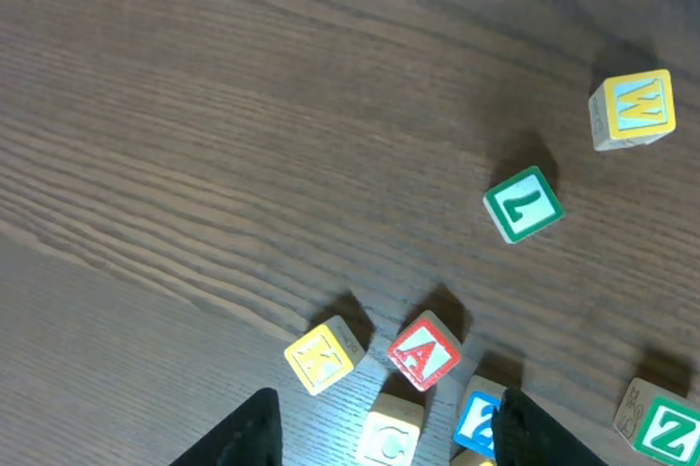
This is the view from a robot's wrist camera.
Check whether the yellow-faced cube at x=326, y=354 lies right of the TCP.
No
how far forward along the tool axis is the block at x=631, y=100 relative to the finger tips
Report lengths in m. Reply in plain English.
Approx. 0.159 metres.
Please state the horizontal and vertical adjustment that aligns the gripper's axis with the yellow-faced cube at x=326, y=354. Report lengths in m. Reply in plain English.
You'd move 0.031 metres left and 0.086 metres down.
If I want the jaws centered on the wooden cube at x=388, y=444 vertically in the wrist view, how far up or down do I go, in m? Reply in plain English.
You need 0.127 metres down.
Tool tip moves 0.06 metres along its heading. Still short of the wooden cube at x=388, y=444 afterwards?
Yes
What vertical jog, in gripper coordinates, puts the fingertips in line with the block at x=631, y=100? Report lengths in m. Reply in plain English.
Go 0.042 metres up.
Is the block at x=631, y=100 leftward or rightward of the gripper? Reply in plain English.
Right for the block at x=631, y=100.
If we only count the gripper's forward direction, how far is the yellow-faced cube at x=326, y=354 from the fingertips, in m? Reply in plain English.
The yellow-faced cube at x=326, y=354: 0.129 metres.
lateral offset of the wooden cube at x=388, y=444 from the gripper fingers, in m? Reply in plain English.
Just about 0.003 metres right.
